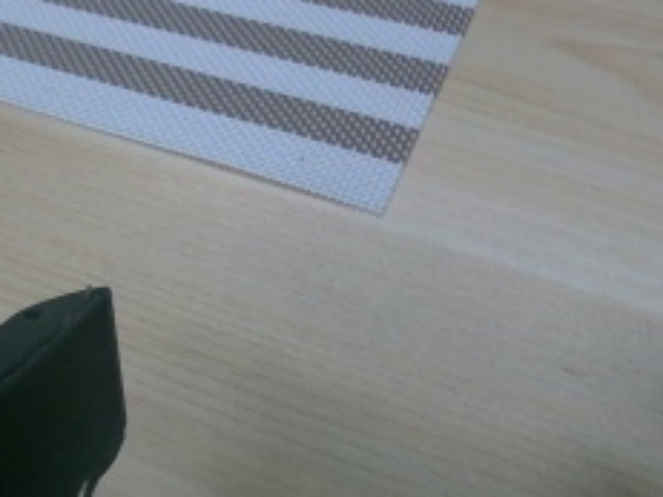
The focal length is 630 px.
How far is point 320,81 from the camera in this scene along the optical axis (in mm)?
161

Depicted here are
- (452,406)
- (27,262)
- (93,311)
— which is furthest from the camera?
(27,262)

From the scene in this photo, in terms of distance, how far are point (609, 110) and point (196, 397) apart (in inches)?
4.53

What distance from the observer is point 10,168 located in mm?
157

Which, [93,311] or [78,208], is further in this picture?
[78,208]

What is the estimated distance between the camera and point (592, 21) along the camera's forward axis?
0.163 metres

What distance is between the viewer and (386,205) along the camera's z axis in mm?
140

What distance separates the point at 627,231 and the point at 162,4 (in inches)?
5.53

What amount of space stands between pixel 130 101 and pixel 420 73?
0.246 ft

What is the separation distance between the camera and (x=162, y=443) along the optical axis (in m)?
0.118

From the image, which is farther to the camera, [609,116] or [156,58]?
[156,58]

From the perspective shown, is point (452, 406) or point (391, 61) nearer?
point (452, 406)

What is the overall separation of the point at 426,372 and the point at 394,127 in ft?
0.203

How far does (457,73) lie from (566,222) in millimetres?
50

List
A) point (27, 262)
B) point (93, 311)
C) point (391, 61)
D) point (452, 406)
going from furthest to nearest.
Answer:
point (391, 61) → point (27, 262) → point (452, 406) → point (93, 311)

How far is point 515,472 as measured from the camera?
0.355 ft

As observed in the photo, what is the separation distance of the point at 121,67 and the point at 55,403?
0.123m

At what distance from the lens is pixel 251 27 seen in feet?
0.572

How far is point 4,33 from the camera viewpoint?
184mm

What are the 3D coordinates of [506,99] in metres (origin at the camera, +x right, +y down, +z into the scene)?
(0.043, -0.037, 0.153)

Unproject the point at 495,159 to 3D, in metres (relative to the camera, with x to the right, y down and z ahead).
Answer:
(0.038, -0.021, 0.143)

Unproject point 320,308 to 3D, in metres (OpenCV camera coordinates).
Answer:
(-0.002, 0.012, 0.129)

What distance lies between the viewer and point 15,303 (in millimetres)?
137
